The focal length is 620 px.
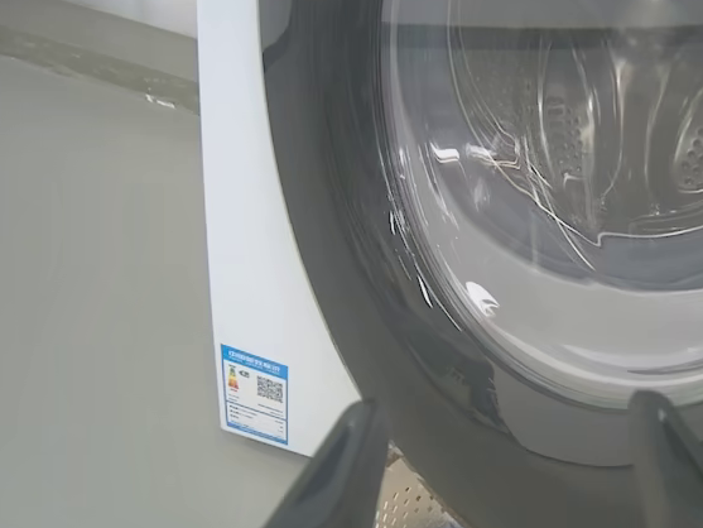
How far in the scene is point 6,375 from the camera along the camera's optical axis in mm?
773

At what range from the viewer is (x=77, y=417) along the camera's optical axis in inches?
28.52

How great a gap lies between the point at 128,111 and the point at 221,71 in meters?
1.05

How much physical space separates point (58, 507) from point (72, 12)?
1.42m

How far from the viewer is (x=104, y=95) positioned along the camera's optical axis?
1.54 meters

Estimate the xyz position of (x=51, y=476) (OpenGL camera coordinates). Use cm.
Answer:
(-27.8, -20.4, -65.7)

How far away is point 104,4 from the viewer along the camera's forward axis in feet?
5.76

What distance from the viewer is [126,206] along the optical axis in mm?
1123

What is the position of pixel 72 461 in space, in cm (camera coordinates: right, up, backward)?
(-26.5, -19.5, -67.4)

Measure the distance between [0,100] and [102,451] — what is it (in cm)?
97.6

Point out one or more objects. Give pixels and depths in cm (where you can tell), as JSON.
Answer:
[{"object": "white washing machine", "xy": [235, 174], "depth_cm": 53.1}, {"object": "perforated steel drum", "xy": [627, 126]}]

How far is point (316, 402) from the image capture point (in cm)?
61.5

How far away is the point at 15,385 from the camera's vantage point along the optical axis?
29.93 inches

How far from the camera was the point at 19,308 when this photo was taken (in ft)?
2.87
